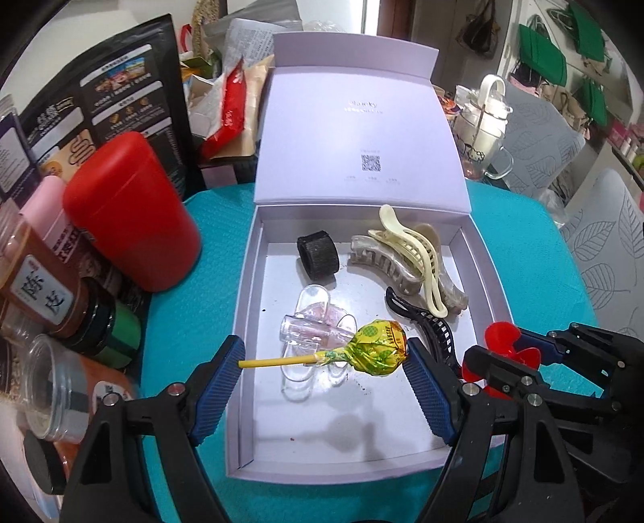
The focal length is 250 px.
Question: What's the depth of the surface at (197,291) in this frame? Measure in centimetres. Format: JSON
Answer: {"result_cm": 23.4}

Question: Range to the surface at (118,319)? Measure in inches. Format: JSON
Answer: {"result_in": 6.7}

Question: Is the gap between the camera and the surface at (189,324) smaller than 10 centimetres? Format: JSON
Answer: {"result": false}

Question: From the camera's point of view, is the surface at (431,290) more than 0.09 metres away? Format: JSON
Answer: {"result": true}

